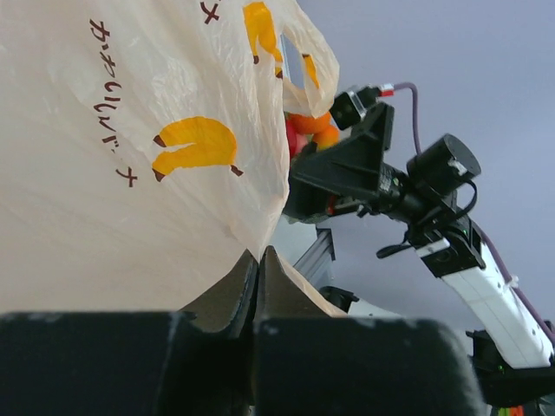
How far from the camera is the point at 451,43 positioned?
2.081 ft

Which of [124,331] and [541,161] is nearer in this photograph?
[124,331]

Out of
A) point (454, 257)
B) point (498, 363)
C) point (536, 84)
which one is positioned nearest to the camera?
point (454, 257)

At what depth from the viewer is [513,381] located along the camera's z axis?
45.1 centimetres

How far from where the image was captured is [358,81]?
28.75 inches

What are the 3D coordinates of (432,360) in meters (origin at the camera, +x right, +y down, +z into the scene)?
(0.014, 0.014, 0.031)

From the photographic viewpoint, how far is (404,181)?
36.5 centimetres

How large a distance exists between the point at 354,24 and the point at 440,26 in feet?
0.538

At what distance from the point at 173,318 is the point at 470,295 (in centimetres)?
47.4

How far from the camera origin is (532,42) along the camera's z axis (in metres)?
0.581

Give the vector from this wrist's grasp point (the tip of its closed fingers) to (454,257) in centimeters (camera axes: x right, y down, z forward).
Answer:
(21.1, 3.6, 24.0)

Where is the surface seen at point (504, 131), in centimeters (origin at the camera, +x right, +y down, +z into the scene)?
(43.7, -15.4, 64.4)

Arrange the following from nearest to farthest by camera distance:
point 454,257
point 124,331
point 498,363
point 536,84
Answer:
point 124,331 → point 454,257 → point 498,363 → point 536,84

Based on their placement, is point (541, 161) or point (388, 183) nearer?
point (388, 183)

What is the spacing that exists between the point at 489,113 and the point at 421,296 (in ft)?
1.490

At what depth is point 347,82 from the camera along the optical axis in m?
0.742

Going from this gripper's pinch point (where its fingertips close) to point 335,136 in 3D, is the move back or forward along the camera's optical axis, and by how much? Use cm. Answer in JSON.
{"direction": "forward", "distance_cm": 28.1}

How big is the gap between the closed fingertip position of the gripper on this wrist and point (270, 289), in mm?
56

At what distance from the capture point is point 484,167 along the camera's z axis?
26.86 inches

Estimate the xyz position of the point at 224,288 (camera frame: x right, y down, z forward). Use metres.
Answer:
(-0.014, 0.021, 0.095)

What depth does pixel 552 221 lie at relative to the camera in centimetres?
65.6

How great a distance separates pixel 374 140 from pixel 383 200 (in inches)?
2.92

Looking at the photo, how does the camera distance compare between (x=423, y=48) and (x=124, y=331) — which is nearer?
(x=124, y=331)

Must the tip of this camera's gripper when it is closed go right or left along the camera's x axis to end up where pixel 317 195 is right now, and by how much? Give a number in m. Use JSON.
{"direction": "right", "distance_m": 0.053}

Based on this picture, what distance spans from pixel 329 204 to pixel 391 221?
492 millimetres

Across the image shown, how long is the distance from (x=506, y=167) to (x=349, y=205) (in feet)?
1.612

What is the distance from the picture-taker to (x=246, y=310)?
0.079 meters
